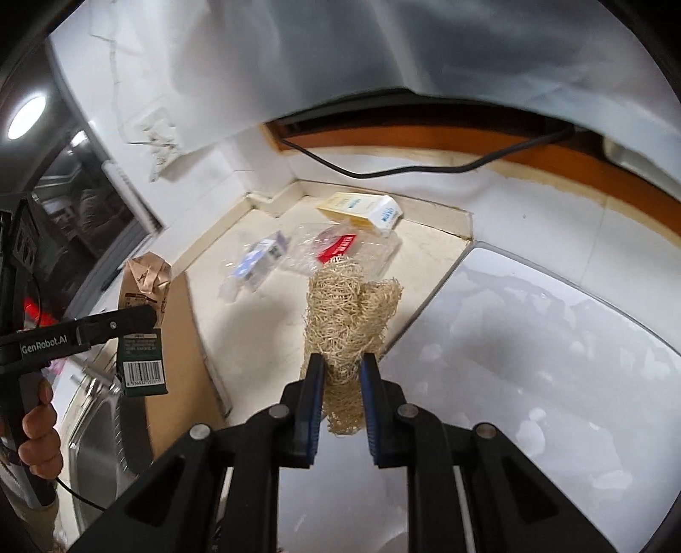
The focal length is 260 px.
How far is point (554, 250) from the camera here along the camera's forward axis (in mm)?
198

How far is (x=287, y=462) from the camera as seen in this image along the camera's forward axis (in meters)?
0.063

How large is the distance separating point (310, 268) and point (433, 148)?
0.765 feet

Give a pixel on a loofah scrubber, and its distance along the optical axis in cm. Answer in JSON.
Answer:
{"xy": [349, 306], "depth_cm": 12.4}

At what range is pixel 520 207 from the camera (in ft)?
0.666

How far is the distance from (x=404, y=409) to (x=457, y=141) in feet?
0.782

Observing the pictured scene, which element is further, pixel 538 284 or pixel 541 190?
pixel 538 284

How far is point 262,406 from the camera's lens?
0.257 meters

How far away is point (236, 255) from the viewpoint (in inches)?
19.87

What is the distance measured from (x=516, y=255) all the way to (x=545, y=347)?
0.115 metres

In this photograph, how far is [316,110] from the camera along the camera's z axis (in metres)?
0.292

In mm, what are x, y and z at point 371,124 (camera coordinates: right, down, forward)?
(36, -202, 267)

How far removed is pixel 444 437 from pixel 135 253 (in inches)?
31.25

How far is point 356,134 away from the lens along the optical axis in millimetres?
294

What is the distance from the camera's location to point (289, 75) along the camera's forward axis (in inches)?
7.82

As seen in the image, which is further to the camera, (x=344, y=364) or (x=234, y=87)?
(x=234, y=87)

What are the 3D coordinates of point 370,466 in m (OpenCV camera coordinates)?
(0.024, 0.149, 0.183)

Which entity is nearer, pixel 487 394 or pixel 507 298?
pixel 487 394
